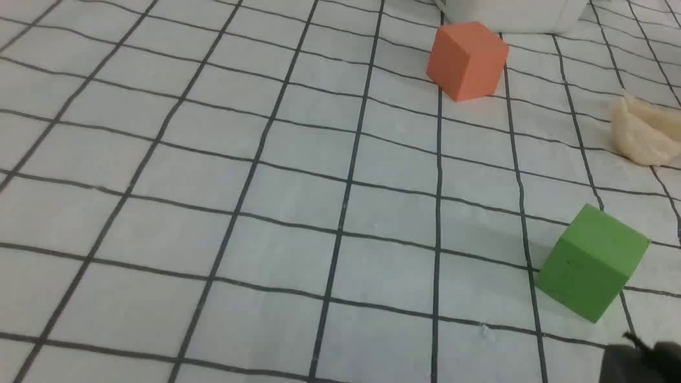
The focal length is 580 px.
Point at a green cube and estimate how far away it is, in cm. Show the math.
Position in the image: (591, 261)
Edges: (563, 305), (618, 220)
Size in pixels = sqrt((618 - 563)^2 + (305 - 220)^2) = 101 px
True size ≈ 4.8 cm
Depth = focal length * true size / size in pixels = 580 * 4.8 / 101 = 27.6 cm
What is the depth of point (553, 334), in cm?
27.2
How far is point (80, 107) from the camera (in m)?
0.300
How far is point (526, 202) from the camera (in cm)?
34.1
